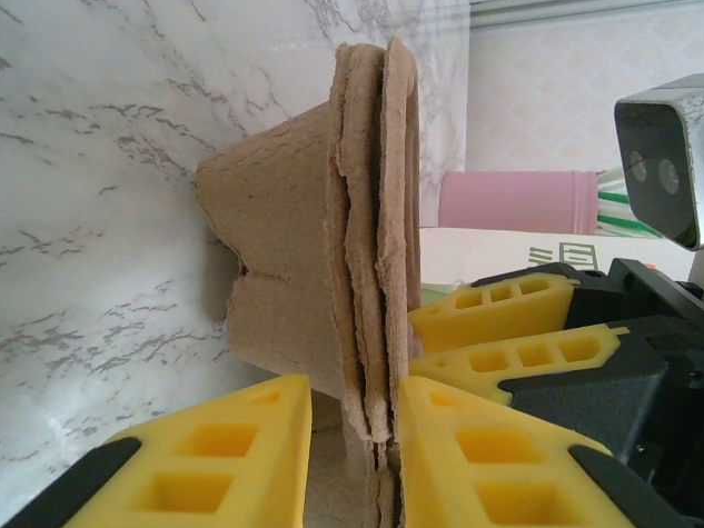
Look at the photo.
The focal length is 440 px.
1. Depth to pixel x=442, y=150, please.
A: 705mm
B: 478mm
B
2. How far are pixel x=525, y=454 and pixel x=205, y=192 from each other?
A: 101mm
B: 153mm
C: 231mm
A
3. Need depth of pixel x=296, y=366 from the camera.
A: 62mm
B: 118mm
B
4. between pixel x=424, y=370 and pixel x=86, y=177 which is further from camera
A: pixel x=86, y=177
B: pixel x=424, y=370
B
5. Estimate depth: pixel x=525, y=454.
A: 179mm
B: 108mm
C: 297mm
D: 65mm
D
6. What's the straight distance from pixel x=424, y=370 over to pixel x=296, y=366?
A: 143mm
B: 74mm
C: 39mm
C
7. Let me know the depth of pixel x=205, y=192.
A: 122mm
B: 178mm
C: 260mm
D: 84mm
A
